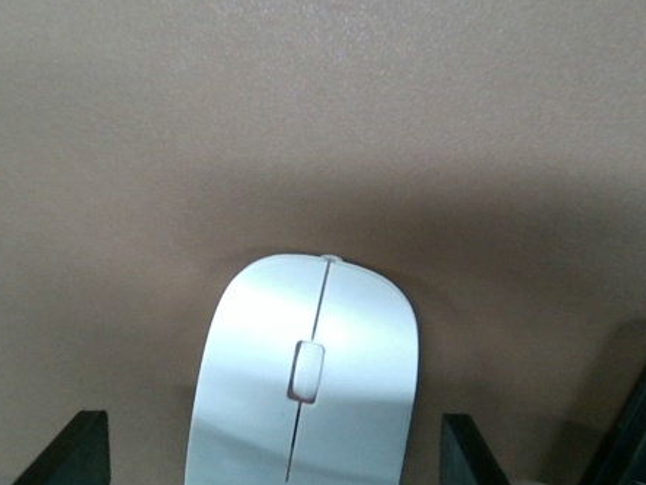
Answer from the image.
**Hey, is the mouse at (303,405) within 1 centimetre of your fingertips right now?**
no

